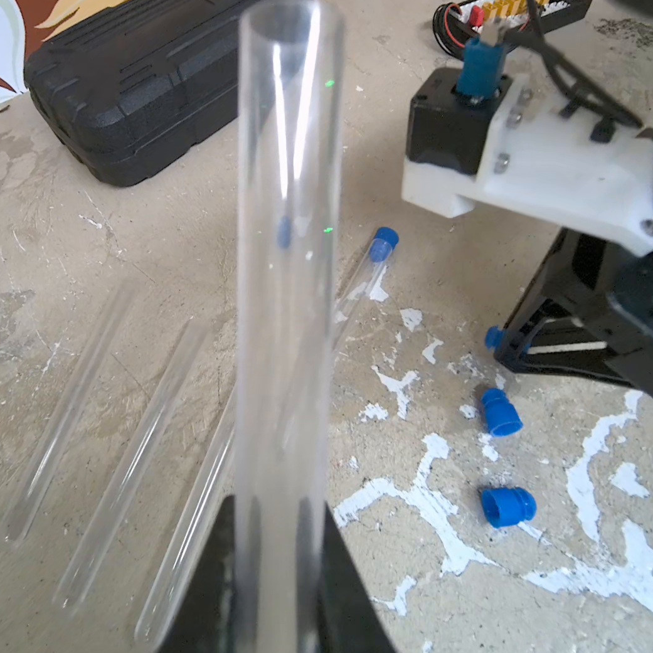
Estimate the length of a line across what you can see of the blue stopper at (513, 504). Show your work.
Actual span ≈ 2.4 cm
Opposite edges: (483, 510), (535, 501)
Apparent span = √((535 − 483)² + (510 − 501)²) = 53 px
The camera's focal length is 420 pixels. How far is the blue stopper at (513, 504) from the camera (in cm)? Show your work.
Depth = focal length × actual span / apparent span = 420 × 2.4 / 53 = 19.0 cm
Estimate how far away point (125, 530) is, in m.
0.217
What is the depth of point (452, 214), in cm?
18.0
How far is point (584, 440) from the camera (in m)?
0.223
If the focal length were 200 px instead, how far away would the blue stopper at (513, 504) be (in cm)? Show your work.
Depth = focal length × actual span / apparent span = 200 × 2.4 / 53 = 9.1 cm
